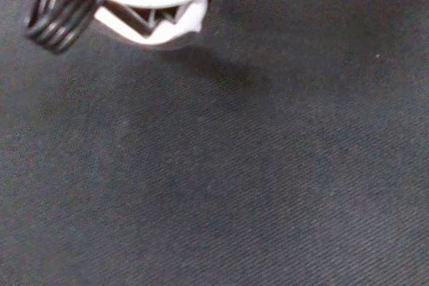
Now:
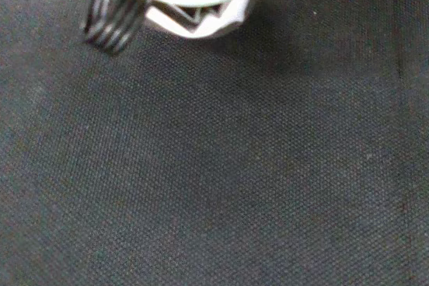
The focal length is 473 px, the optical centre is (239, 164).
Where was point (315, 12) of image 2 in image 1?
[375, 55]
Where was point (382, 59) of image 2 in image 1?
out of view
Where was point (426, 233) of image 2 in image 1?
out of view
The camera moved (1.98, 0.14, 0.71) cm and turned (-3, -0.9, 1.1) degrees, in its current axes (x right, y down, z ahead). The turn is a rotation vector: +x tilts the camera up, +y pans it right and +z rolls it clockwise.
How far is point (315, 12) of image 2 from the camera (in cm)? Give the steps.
Same point in image 1: (375, 55)
Lens distortion: small
With the camera's turn undone = (375, 55) rotated by (3, 0.9, -1.1) degrees = (383, 25)
Parallax in x = 383 − 315 = 68 px
Pixels from centre = 383 − 239 = 144 px
Depth = (focal length × move right − pixels from centre × move ahead) ÷ parallax = (473 × 1.98 − 144 × 0.71) ÷ 68 = (936.54 − 102.24) ÷ 68 = 834.3 ÷ 68 = 12.3 cm
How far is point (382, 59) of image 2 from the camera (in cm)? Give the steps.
Same point in image 1: out of view, so can't triangulate
Estimated depth ≈ 11.9 cm
